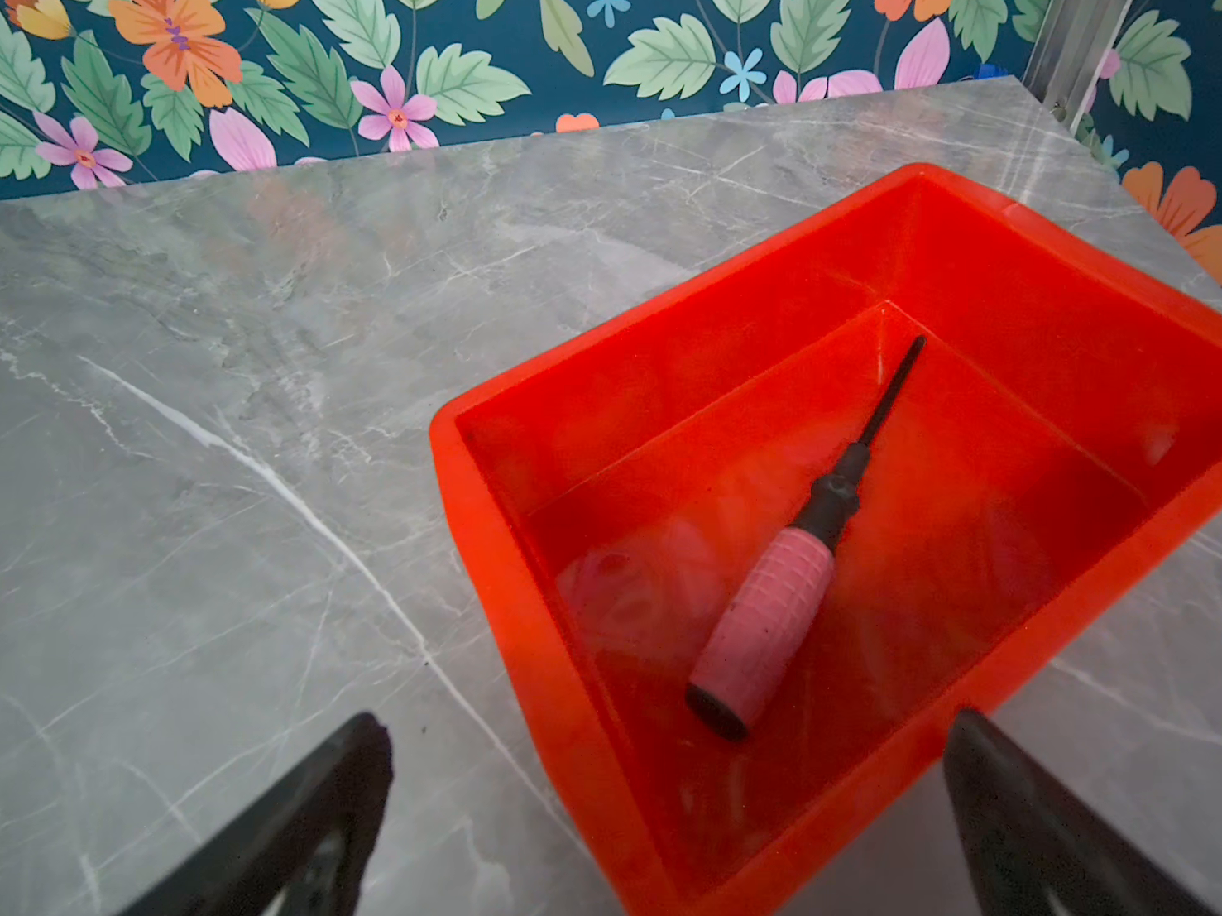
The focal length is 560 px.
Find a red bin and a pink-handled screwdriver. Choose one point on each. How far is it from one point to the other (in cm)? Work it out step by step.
Red bin: pixel (1100, 285), depth ≈ 16.2 cm
Pink-handled screwdriver: pixel (784, 577), depth ≈ 15.5 cm
Gap across the image ≈ 12.1 cm
Depth gap = 16.2 - 15.5 = 0.7 cm
Total distance = √(gap across the image² + depth gap²) = √(12.1² + 0.7²) = 12.1 cm
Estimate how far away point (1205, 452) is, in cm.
15.5
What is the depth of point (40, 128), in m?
0.41
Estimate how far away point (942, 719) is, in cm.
10.2
